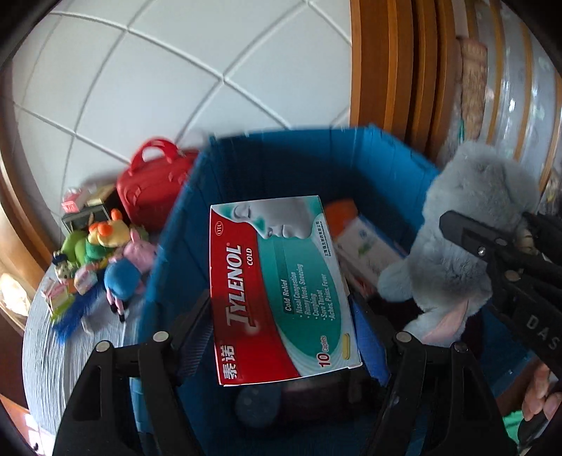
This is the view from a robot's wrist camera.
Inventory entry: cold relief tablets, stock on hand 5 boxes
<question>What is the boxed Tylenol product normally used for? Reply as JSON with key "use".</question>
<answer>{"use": "relieving cold and flu symptoms"}</answer>
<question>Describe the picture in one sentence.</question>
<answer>Black gripper jaws hold a red and green medicine box over an open blue bin, with a grey plush toy held at the right and colourful toys on a surface to the left.</answer>
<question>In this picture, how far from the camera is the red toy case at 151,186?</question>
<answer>about 54.4 cm</answer>
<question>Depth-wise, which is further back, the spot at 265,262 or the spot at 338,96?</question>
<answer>the spot at 338,96</answer>
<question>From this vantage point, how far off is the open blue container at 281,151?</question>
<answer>about 45.8 cm</answer>
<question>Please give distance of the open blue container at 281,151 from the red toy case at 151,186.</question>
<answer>about 39.6 cm</answer>
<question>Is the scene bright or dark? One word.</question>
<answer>Bright</answer>
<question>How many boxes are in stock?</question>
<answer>5 boxes</answer>
